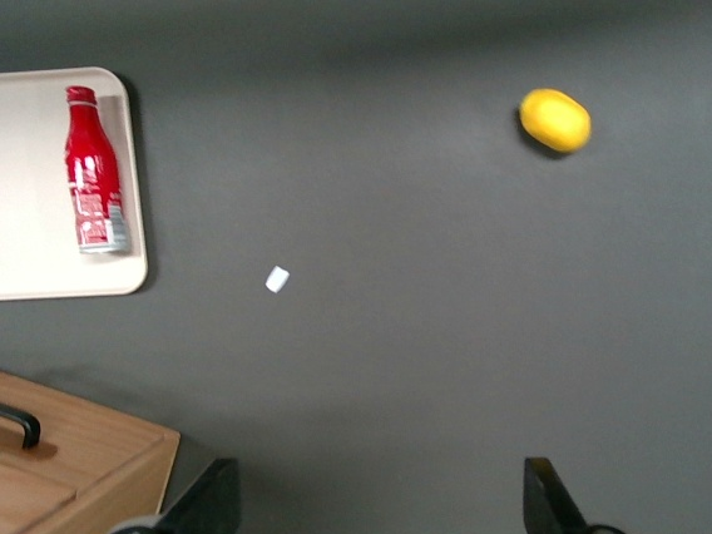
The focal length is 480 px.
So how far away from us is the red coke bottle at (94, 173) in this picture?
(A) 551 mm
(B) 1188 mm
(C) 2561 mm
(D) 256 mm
(A)
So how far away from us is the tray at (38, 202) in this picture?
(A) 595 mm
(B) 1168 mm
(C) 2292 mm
(A)
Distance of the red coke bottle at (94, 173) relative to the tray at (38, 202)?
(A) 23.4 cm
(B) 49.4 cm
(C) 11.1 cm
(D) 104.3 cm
(C)
